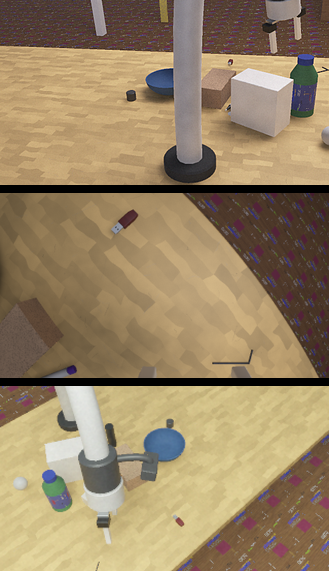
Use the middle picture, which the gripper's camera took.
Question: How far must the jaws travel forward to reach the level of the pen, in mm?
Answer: 30 mm

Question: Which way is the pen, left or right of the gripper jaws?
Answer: left

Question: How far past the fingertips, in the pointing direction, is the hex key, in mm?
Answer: 98 mm

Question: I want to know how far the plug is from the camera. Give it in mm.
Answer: 194 mm

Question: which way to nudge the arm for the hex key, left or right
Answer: right

